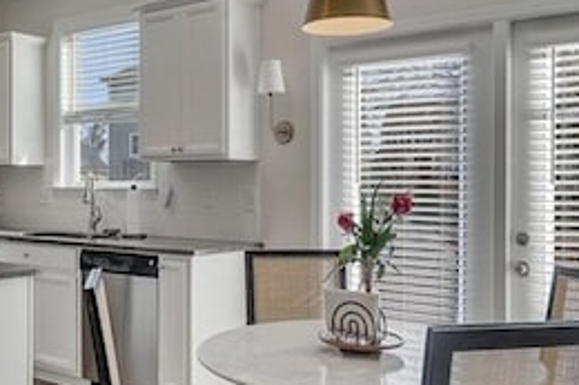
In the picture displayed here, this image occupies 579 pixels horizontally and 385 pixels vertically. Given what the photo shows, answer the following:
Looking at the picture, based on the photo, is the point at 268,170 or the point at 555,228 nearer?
the point at 555,228

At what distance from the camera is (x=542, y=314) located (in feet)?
12.0

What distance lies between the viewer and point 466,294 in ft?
12.6

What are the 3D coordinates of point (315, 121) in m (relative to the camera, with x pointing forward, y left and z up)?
(4.26, -0.13, 0.39)

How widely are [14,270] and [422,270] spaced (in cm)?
202

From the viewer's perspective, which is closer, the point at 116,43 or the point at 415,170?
the point at 415,170

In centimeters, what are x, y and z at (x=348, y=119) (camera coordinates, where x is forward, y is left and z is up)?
(422, -30, 40)

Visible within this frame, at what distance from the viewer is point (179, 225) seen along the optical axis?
191 inches

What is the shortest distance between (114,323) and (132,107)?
1539mm

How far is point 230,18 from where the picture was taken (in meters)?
4.24

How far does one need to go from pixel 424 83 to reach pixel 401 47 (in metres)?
0.22

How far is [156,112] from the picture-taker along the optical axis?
4.56m

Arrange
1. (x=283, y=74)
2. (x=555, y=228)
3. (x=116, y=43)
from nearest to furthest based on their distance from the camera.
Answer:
(x=555, y=228) < (x=283, y=74) < (x=116, y=43)

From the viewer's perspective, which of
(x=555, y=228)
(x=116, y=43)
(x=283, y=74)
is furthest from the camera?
(x=116, y=43)

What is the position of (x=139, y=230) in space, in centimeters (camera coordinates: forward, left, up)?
(503, 101, -25)

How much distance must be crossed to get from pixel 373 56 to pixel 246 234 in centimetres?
125

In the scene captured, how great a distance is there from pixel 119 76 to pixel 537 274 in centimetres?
299

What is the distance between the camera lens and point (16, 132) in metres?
5.39

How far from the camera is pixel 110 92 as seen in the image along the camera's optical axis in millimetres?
5227

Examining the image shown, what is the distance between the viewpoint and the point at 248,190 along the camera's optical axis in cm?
454

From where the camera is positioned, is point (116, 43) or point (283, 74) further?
point (116, 43)

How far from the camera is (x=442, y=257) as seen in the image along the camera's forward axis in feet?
12.8

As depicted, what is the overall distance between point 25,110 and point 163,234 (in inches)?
60.8
